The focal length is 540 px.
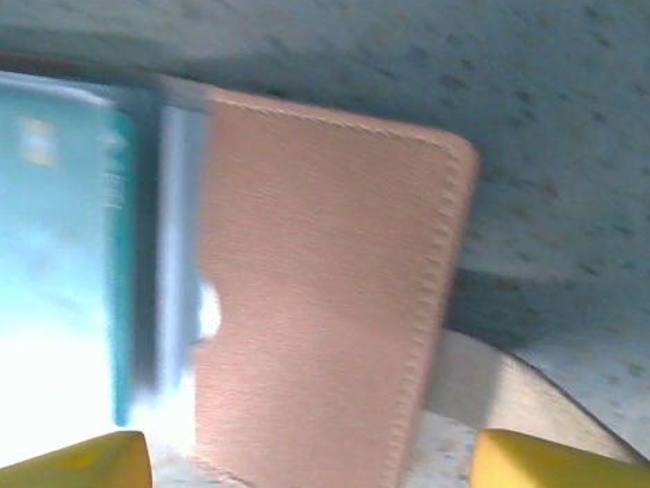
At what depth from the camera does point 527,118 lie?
112 millimetres

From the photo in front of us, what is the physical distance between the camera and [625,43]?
4.08 inches

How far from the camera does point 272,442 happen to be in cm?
13.4

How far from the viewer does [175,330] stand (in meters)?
0.138

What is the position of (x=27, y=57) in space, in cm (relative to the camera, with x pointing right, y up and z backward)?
(-7.8, 4.9, -13.9)

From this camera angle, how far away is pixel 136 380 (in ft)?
0.478

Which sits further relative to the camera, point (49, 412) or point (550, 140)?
point (49, 412)

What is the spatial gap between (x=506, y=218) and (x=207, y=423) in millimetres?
92

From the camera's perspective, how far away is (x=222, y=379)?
0.136 metres

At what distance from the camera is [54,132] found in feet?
0.416

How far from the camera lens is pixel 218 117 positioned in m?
0.118

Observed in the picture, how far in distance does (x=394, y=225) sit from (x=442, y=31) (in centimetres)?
4.1

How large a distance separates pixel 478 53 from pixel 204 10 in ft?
0.201

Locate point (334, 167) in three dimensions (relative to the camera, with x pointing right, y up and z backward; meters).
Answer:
(0.002, 0.015, -0.107)

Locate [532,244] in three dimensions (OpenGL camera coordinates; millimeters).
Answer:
(45, 0, -119)

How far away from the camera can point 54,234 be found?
0.446 feet

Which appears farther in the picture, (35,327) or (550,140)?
(35,327)

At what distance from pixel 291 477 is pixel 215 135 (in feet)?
0.279

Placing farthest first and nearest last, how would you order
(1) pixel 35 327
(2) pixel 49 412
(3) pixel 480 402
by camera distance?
(2) pixel 49 412, (1) pixel 35 327, (3) pixel 480 402

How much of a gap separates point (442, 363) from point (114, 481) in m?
0.076

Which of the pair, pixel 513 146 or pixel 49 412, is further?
pixel 49 412

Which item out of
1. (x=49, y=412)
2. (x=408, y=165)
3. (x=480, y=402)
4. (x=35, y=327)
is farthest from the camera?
(x=49, y=412)

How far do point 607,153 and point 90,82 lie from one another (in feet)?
0.369
